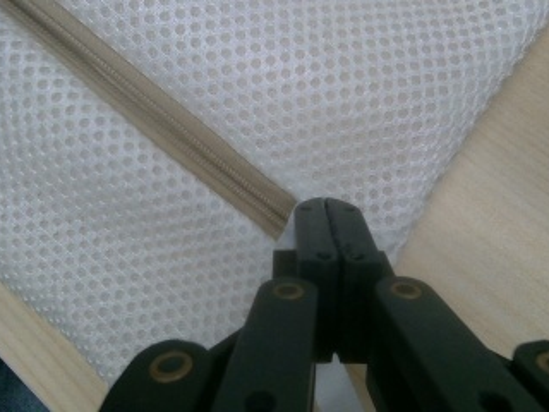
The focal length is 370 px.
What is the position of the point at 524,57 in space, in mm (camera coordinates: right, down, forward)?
(79, -47, 113)

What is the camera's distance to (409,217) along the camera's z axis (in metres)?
0.11

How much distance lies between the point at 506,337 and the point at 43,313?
0.15 meters

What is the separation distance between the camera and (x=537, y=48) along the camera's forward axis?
11.3 cm

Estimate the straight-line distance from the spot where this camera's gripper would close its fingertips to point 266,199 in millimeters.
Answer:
20

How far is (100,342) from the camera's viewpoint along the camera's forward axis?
0.10m

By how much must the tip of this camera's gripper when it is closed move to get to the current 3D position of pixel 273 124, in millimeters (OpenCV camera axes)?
(-14, -32, 4)

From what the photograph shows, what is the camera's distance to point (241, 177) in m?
0.12

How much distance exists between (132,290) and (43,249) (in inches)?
1.38

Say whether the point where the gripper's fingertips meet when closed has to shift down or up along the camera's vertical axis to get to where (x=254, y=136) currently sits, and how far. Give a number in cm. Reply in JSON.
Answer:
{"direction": "up", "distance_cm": 2.9}

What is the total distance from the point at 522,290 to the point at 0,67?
0.599 ft

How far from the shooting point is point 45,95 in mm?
128

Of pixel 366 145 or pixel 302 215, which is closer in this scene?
pixel 302 215

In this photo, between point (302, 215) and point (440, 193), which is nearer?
point (302, 215)

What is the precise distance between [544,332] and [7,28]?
0.20m

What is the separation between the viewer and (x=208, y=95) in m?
0.12

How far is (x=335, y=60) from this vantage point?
4.68 inches

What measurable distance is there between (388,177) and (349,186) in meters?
0.02

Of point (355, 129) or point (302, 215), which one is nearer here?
point (302, 215)

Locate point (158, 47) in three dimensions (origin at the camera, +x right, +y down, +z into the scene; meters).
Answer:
(-0.039, -0.053, 0.127)

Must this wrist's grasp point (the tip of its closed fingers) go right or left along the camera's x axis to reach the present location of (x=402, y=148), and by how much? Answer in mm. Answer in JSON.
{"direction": "right", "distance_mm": 28}

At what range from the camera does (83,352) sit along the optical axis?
0.12 m

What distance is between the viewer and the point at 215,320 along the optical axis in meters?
0.10

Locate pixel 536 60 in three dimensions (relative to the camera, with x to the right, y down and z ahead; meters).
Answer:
(0.082, -0.046, 0.113)
